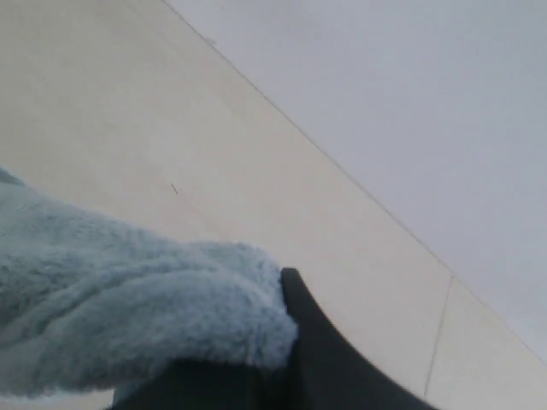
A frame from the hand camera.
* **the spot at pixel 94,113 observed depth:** 507 mm
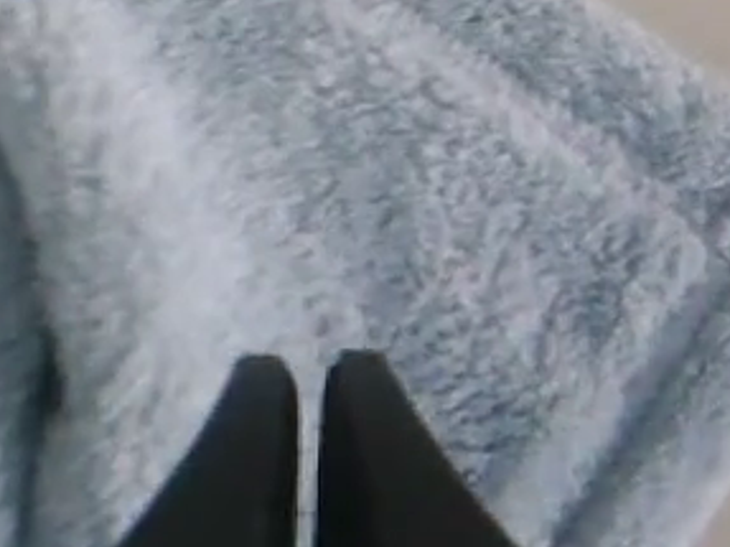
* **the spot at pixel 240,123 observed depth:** 173 mm
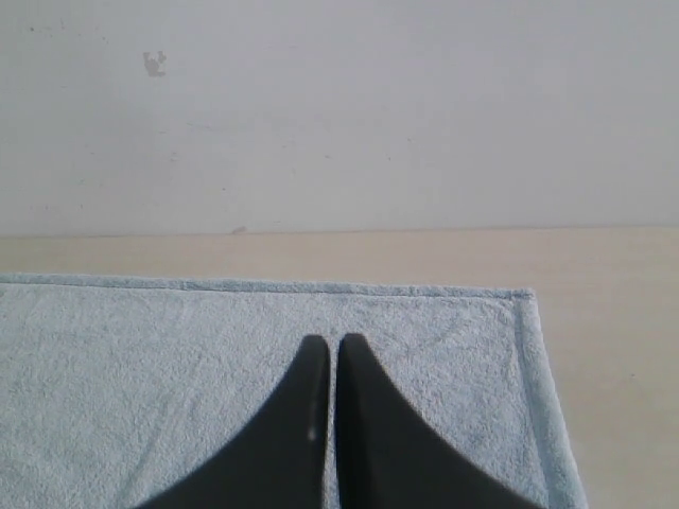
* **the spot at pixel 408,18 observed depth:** 569 mm
